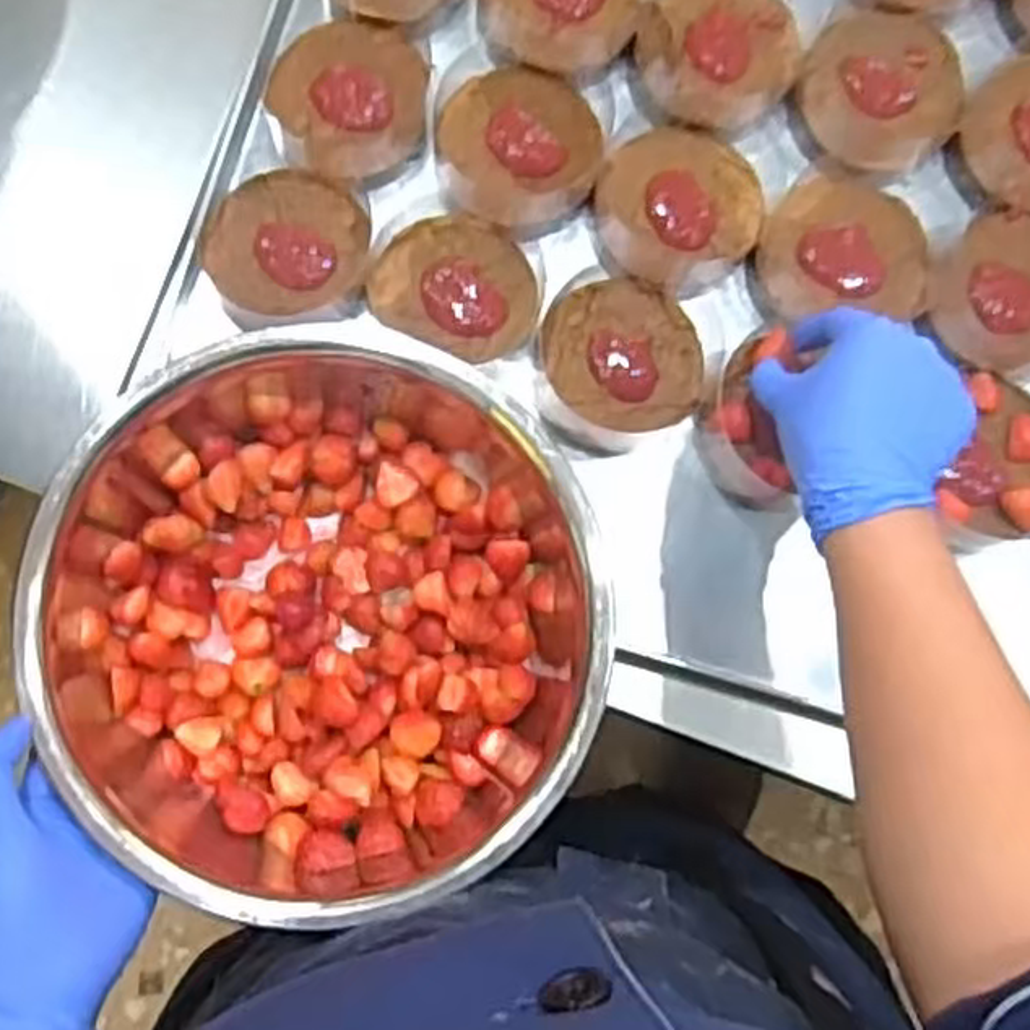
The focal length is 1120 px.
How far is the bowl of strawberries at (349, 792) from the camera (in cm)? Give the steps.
Edges: (319, 325), (319, 928)
True size ~ 30.0 cm
Apparent size = 928 - 325 = 603 px
Distance = focal length * true size / apparent size = 1120 * 30.0 / 603 = 55.7 cm
